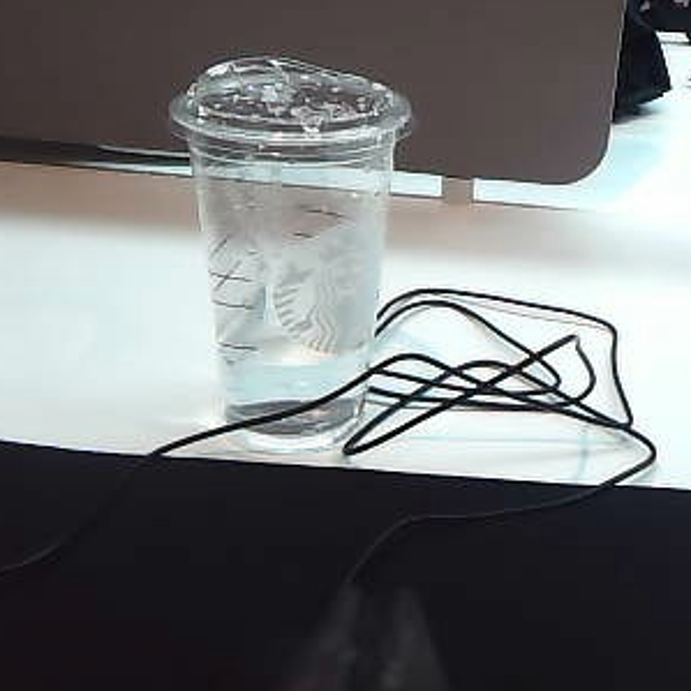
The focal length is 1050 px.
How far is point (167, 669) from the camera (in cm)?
32.5
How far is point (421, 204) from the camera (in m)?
0.730
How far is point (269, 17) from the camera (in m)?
0.689
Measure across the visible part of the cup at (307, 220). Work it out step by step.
Actual size ≈ 14.2 cm
Opposite edges: (281, 59), (336, 389)
Size in pixels = √((336 − 281)² + (389 − 59)²) = 335 px
